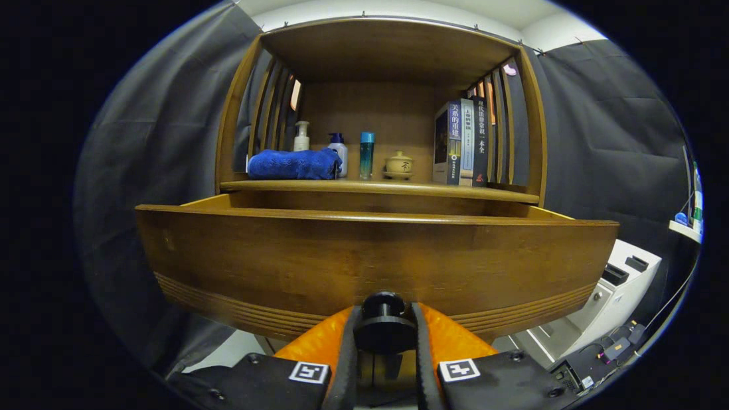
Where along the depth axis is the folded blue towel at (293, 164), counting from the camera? about 37.4 centimeters
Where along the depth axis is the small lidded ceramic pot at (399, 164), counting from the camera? about 56.8 centimeters
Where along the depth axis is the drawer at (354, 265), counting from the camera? about 13.4 centimeters
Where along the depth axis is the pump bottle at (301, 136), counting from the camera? about 59.1 centimeters
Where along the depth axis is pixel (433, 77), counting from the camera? about 53.7 centimeters
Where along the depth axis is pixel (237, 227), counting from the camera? about 13.4 centimeters
